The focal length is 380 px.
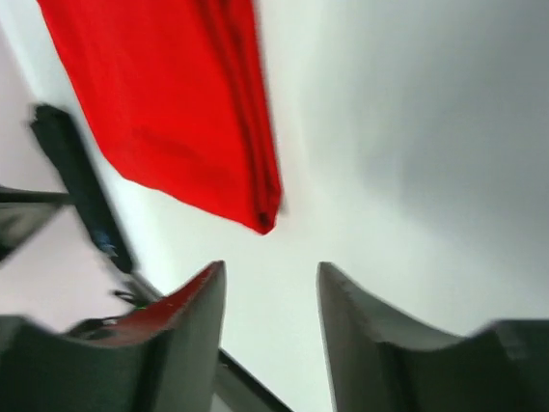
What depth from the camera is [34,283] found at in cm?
79.5

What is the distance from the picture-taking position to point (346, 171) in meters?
0.216

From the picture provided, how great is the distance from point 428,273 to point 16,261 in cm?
83.2

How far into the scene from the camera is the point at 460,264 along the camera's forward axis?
0.188 m

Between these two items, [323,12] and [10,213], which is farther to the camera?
[10,213]

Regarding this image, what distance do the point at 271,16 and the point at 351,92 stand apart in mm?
63

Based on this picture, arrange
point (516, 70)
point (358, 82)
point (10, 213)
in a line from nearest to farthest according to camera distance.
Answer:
point (516, 70) → point (358, 82) → point (10, 213)

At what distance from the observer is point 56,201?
1.333 feet

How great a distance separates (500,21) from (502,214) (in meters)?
0.078

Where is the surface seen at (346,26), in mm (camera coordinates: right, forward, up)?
(34, 177, 84)

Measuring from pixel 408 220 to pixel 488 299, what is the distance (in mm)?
55

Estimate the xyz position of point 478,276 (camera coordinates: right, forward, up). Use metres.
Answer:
(0.101, 0.183, -0.035)

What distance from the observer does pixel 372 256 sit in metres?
0.230

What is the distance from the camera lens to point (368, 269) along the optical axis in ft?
0.780

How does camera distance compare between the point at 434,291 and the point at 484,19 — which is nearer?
the point at 484,19

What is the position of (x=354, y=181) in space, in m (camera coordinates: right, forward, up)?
(0.046, 0.216, 0.013)

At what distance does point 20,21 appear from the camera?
54.5 cm

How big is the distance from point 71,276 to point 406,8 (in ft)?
2.936

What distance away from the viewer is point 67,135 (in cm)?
52.6

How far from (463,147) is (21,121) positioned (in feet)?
2.645

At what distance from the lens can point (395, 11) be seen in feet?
0.519

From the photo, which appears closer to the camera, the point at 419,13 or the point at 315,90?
the point at 419,13

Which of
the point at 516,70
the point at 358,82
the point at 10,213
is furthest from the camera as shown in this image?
the point at 10,213
